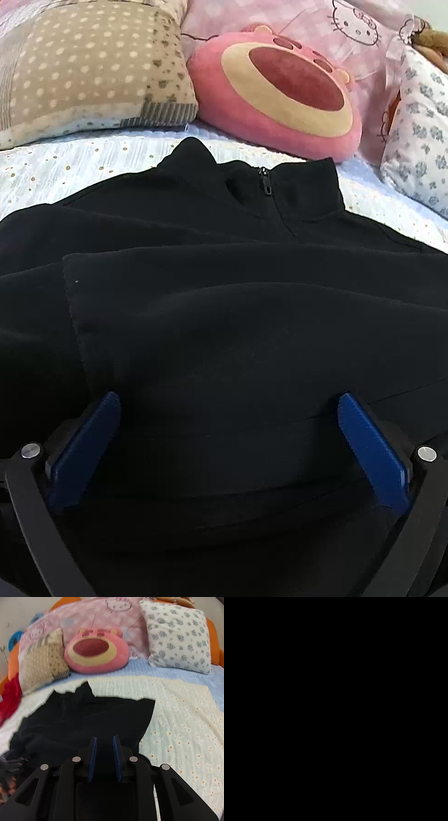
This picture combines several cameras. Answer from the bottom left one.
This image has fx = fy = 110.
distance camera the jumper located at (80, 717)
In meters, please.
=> Approximately 0.300 m.
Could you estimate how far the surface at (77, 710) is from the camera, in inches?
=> 13.0 in.
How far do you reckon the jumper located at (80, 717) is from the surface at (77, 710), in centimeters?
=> They're about 4.0 cm apart.
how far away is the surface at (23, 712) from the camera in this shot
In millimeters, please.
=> Estimated at 400 mm.
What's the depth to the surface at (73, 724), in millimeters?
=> The surface at (73, 724) sits about 285 mm away.
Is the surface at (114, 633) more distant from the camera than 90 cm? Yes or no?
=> No.
